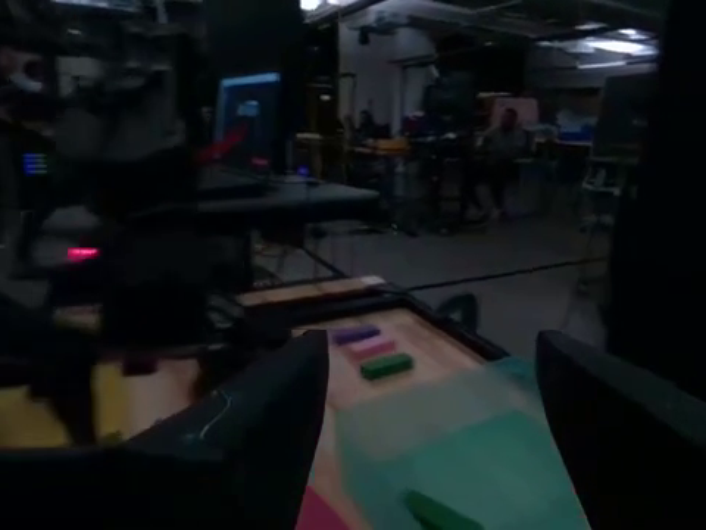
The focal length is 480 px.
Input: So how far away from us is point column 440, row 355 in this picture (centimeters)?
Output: 68.6 cm
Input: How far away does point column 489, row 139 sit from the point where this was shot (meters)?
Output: 4.936 m
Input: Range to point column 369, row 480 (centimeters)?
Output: 45.1 cm
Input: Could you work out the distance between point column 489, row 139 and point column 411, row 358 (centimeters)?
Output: 472.0 cm
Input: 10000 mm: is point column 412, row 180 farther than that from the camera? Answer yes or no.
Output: no
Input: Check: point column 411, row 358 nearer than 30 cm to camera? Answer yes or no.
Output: no
